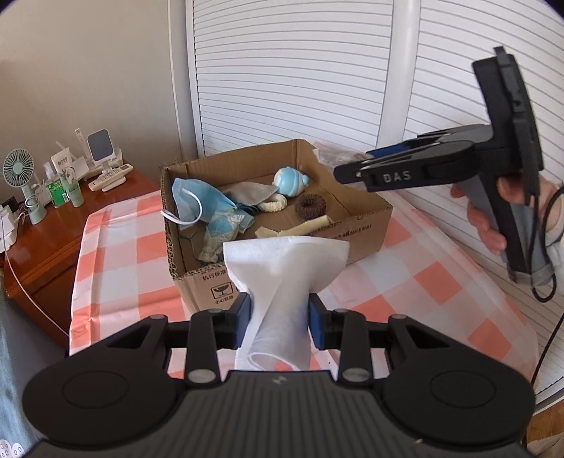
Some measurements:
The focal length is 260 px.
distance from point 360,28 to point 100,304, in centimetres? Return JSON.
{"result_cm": 66.2}
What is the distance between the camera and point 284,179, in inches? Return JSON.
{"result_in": 15.4}
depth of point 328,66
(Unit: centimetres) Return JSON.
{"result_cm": 49.9}
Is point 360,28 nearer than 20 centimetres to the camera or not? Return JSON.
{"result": false}
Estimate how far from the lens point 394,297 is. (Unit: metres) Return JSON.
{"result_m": 0.294}
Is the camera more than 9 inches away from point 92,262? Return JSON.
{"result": true}
